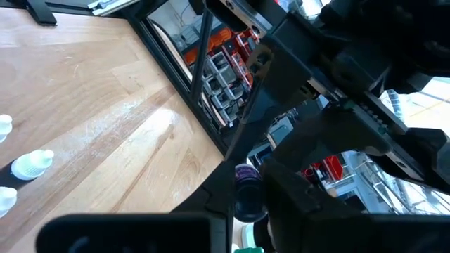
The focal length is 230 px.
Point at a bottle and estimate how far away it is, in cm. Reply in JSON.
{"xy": [250, 211], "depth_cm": 9.3}
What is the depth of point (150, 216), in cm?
3.5
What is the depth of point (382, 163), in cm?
15.8
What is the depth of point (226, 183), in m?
0.08
